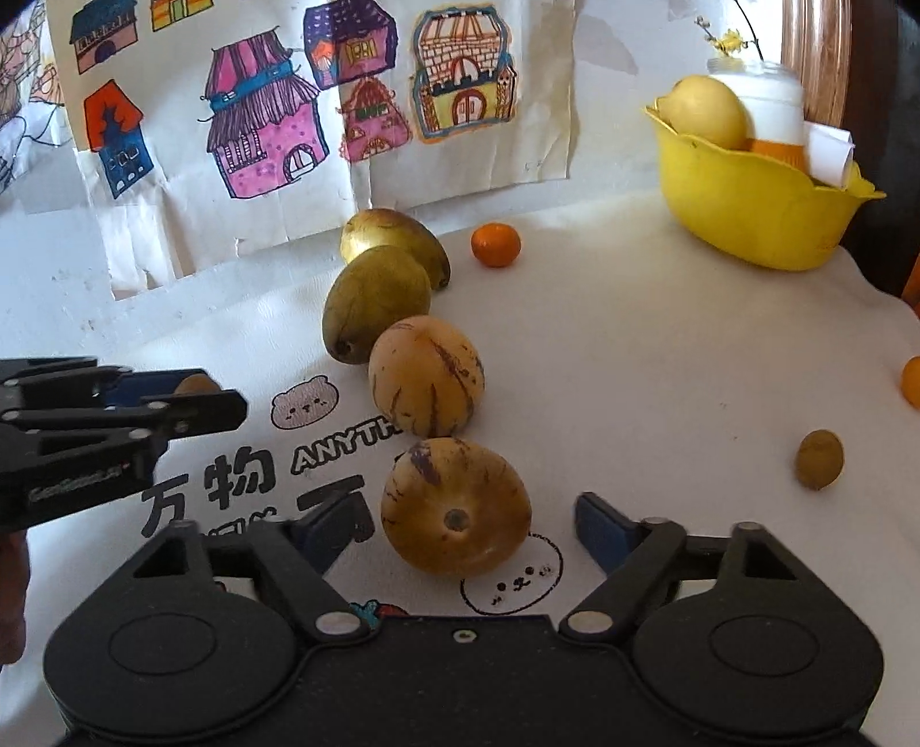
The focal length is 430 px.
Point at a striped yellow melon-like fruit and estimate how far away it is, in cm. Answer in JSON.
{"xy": [456, 506], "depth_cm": 12.8}
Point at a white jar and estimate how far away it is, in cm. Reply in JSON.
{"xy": [771, 104], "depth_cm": 18.6}
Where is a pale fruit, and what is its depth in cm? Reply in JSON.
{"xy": [705, 112], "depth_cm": 19.5}
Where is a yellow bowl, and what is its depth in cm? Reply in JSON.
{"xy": [754, 201], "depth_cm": 21.6}
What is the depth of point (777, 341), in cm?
21.6
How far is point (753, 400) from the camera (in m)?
0.190
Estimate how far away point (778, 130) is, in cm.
19.7
